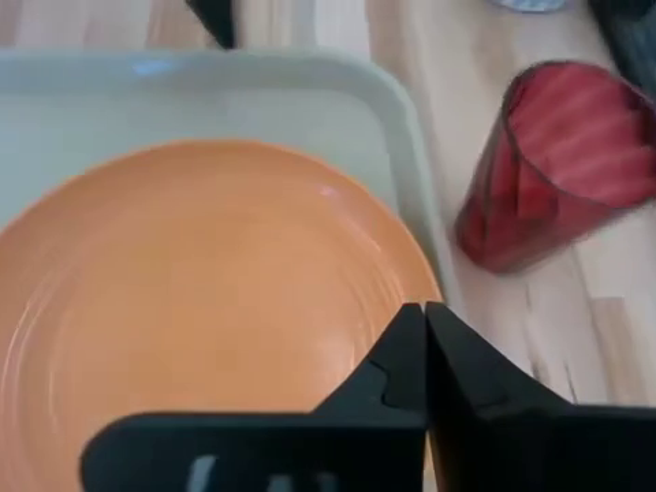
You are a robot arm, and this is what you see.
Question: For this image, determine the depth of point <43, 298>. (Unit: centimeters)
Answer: It's roughly 24.4 centimeters from the lens.

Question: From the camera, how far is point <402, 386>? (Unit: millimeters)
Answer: Close to 64 millimeters.

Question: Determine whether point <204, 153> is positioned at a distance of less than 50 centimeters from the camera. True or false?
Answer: True

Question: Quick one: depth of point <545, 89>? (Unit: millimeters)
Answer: About 225 millimeters.

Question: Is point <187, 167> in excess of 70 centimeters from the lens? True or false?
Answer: False

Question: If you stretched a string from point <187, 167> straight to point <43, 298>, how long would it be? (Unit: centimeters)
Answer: Best guess: 10.3 centimeters.

